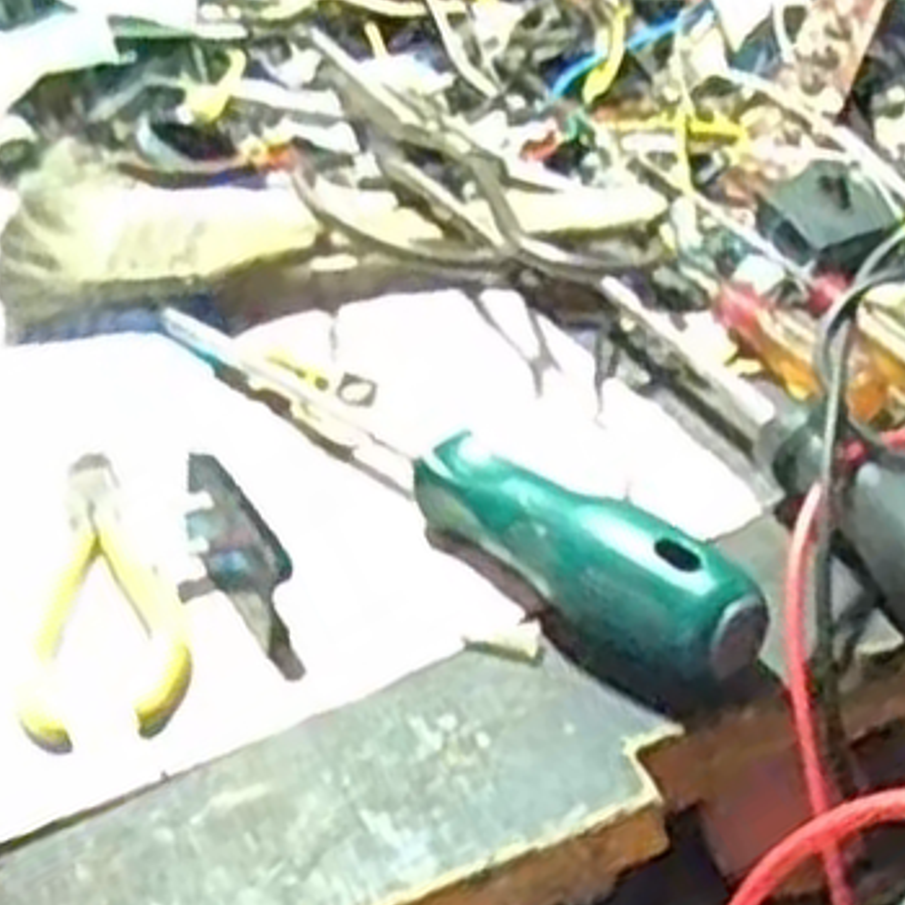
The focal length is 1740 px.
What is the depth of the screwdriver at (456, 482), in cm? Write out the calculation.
Opposite edges: (159, 326), (768, 630)
Physical span across the view: about 16.7 cm
Apparent span = sqrt((768 - 159)^2 + (630 - 326)^2) = 681 px
Distance = focal length * physical span / apparent span = 1740 * 16.7 / 681 = 42.7 cm
